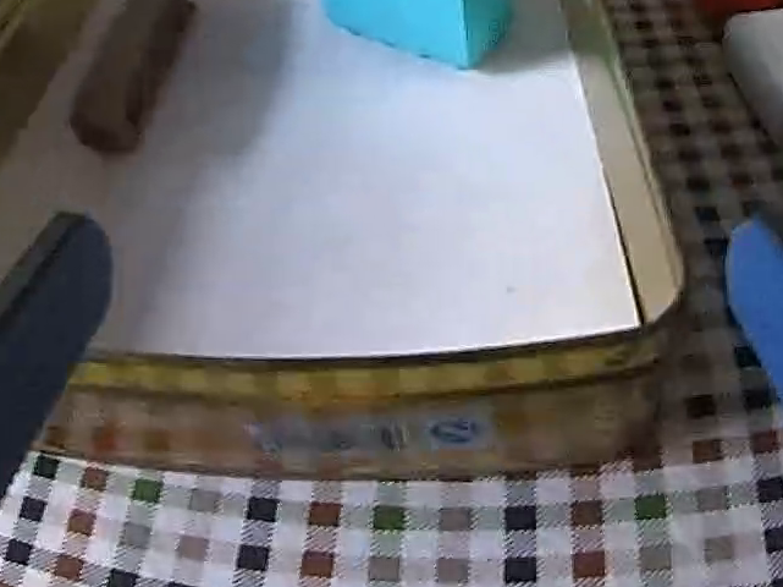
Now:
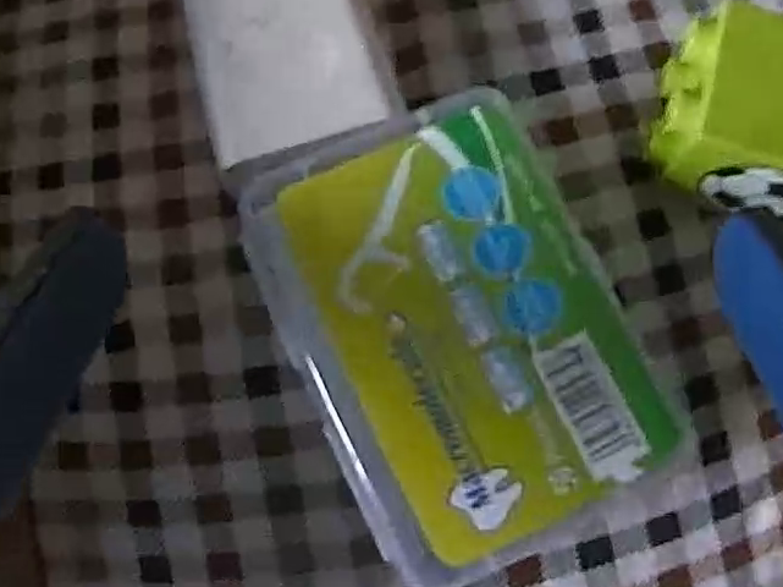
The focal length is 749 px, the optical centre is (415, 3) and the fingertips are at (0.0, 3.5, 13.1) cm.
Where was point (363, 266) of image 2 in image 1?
out of view
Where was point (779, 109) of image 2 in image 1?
out of view
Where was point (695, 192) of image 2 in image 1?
out of view
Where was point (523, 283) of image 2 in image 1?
out of view
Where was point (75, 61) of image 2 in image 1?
[642, 79]
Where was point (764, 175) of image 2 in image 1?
out of view
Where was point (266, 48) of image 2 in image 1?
out of view
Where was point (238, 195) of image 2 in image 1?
out of view
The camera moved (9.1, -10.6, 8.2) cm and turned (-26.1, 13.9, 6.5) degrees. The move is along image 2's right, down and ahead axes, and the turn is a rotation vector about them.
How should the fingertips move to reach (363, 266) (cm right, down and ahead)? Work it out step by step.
Same point in image 1: out of view, so can't triangulate
Depth by eye ≈ 11.4 cm
Right of the camera ≈ -0.8 cm
Down from the camera ≈ 4.2 cm
From the fingertips = (right, down, depth) - fingertips = (-0.8, 4.2, 11.4) - (0.0, 3.5, 13.1) = (-0.8, 0.7, -1.7) cm
Between the fingers? yes
